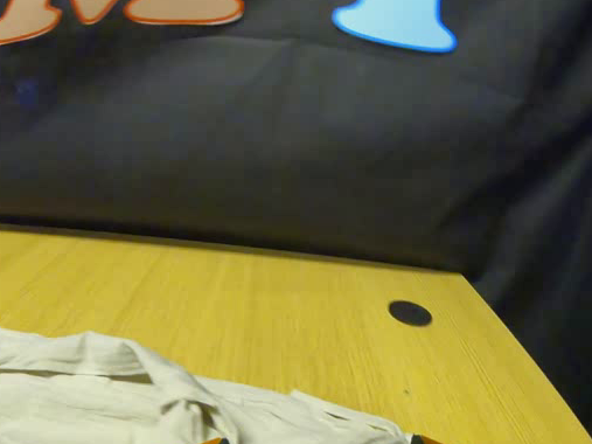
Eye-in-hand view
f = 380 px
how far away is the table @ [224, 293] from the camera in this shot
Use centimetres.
38.8 centimetres, roughly.
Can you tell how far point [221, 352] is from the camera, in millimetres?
Estimated at 288 millimetres.
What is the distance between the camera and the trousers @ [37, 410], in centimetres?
Maybe 16.5 centimetres.
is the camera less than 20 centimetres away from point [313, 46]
no
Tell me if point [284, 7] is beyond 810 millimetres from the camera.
no
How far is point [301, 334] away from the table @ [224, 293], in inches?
4.1 inches
